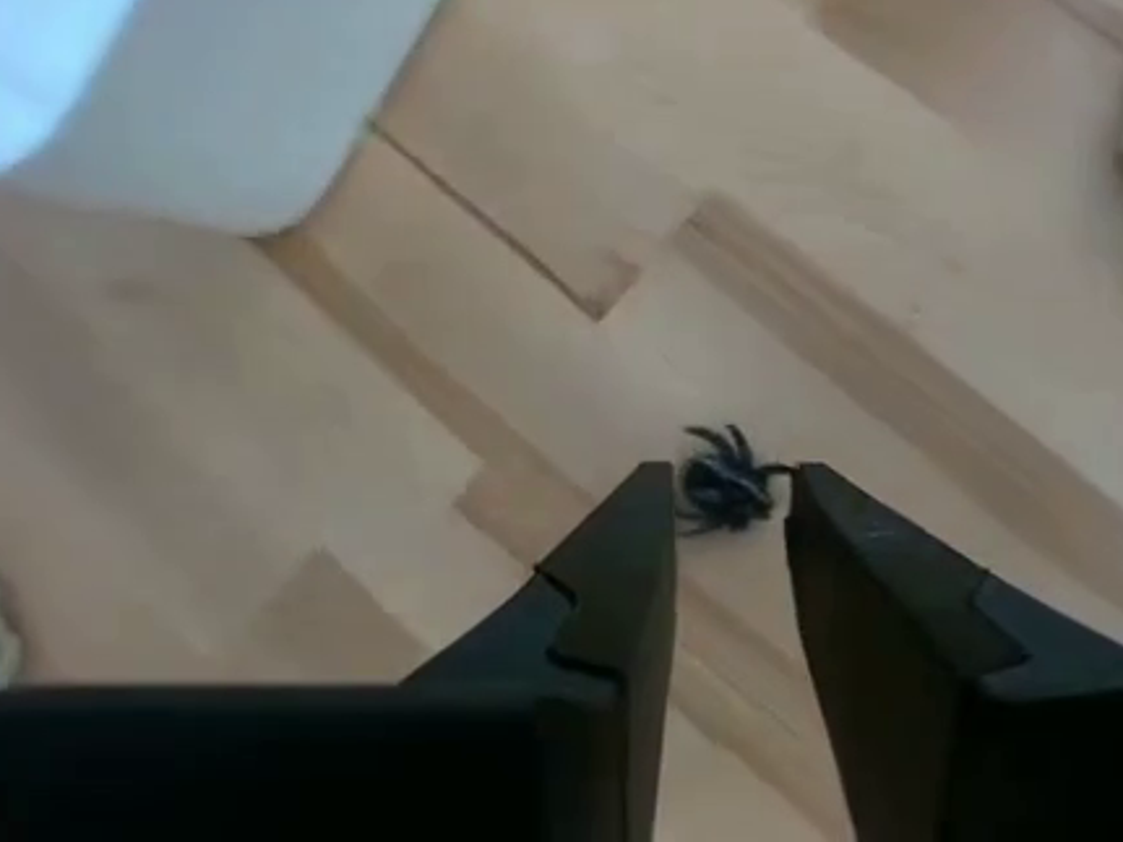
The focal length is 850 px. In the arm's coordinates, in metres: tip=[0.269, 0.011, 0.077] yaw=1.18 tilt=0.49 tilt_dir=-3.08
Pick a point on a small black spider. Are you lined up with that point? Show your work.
Small black spider: at (730, 478)
Where the gripper would land: (803, 477)
Offset right in the image ~ -0.017 m
Offset up in the image ~ -0.001 m
Image right, in the arm's axes = (cos(yaw), sin(yaw)) = (cos(1.18), sin(1.18)) = (0.381, 0.925)
Image up, in the arm's axes = (-sin(yaw), cos(yaw)) = (-0.925, 0.381)
Move = offset right * image right + offset up * image up = -0.017 * (0.381, 0.925) + (-0.001) * (-0.925, 0.381) = (-0.006, -0.016) m
Goal = tip + move = (0.269, 0.011) + (-0.006, -0.016) = (0.263, -0.005) m
Length of the move = sqrt((-0.006)**2 + (-0.016)**2) = 0.017 m
Lined up (within 0.02 m)? 0.017 < 0.02, so yes
